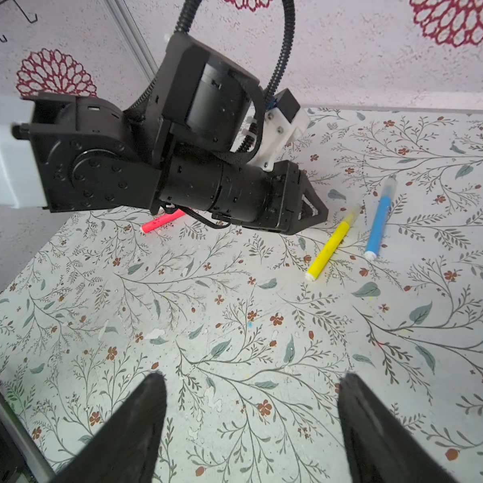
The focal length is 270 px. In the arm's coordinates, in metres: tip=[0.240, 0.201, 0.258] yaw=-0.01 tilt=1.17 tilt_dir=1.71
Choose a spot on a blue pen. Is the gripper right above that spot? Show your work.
Blue pen: pixel (388, 192)
Going straight down, the gripper lands at: (326, 438)
Offset right in the picture: about 0.142 m
Offset up in the picture: about 0.280 m
Picture right, in the arm's axes = (cos(yaw), sin(yaw)) = (cos(-0.01), sin(-0.01)) = (1.000, -0.010)
Picture up, in the arm's axes = (-sin(yaw), cos(yaw)) = (0.010, 1.000)
Move = offset right * picture right + offset up * picture up = 0.142 * (1.000, -0.010) + 0.280 * (0.010, 1.000) = (0.145, 0.279) m
Goal = tip + move = (0.240, 0.201) + (0.145, 0.279) = (0.385, 0.480) m
Length of the move = sqrt(0.145^2 + 0.279^2) = 0.314 m
Lined up (within 0.02 m)? 0.314 >= 0.02, so no
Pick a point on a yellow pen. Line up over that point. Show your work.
Yellow pen: pixel (337, 237)
Going straight down, the gripper lands at: (326, 438)
Offset right in the picture: about 0.055 m
Offset up in the picture: about 0.219 m
Picture right, in the arm's axes = (cos(yaw), sin(yaw)) = (cos(-0.01), sin(-0.01)) = (1.000, -0.010)
Picture up, in the arm's axes = (-sin(yaw), cos(yaw)) = (0.010, 1.000)
Move = offset right * picture right + offset up * picture up = 0.055 * (1.000, -0.010) + 0.219 * (0.010, 1.000) = (0.057, 0.218) m
Goal = tip + move = (0.240, 0.201) + (0.057, 0.218) = (0.297, 0.419) m
Length of the move = sqrt(0.057^2 + 0.218^2) = 0.225 m
Lined up before the move (within 0.02 m)? 0.225 >= 0.02, so no
